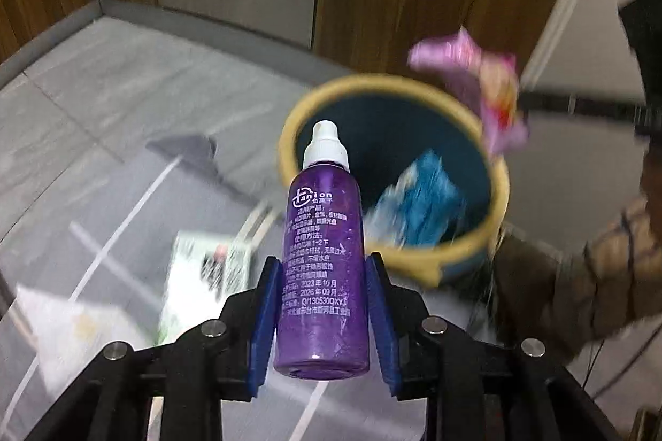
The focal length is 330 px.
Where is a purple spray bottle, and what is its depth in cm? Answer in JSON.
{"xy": [322, 262], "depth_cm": 10.6}
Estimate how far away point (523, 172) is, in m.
0.51
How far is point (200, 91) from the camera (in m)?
0.78
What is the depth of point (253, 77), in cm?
82.5
